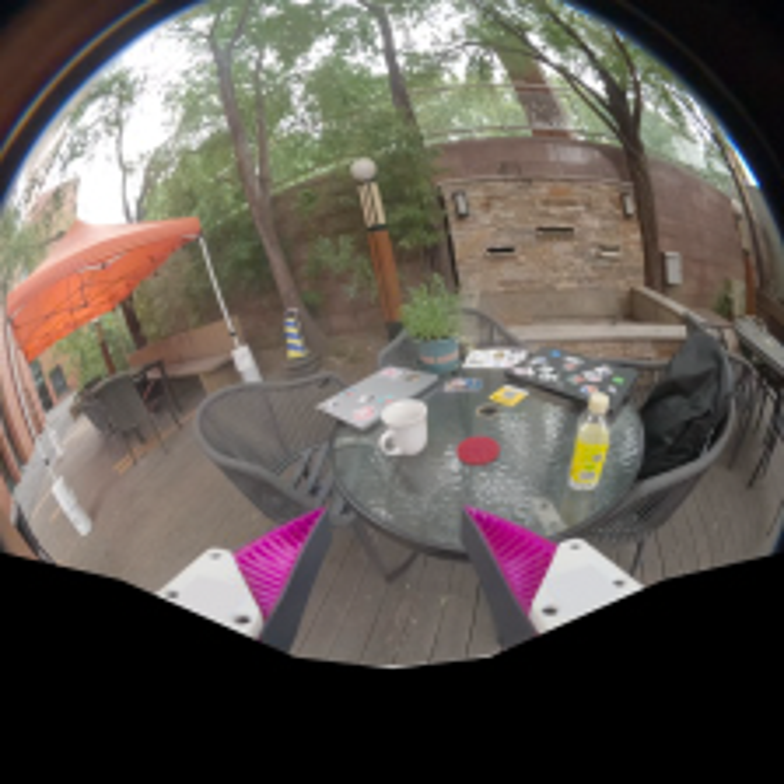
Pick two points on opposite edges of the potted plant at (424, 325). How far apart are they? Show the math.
Actual size ≈ 16.4 cm
Opposite edges: (404, 325), (456, 325)
Size in pixels = 456 − 404 = 52 px
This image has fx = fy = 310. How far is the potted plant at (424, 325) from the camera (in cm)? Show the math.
Depth = focal length × actual size / size in pixels = 310 × 16.4 / 52 = 97.8 cm
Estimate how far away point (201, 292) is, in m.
3.315
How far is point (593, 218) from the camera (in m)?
2.486
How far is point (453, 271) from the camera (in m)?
3.262
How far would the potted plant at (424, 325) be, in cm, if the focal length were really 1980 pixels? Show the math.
Depth = focal length × actual size / size in pixels = 1980 × 16.4 / 52 = 624.5 cm
